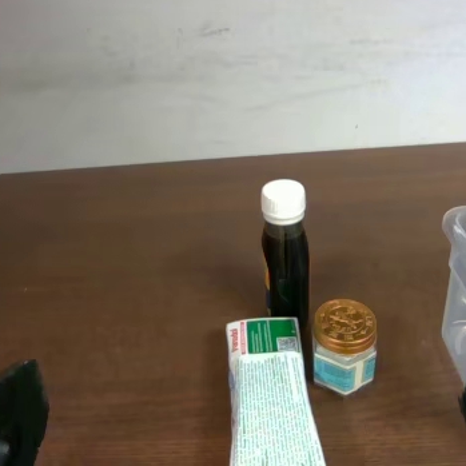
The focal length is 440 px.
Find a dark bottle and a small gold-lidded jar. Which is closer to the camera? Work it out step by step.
Dark bottle: at (286, 259), depth ≈ 30.2 cm
Small gold-lidded jar: at (345, 319), depth ≈ 27.1 cm
Compare the depths: 27.1 < 30.2
Closer to the camera: small gold-lidded jar
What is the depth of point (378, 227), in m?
0.45
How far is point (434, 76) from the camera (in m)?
0.57
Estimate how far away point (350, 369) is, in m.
0.27
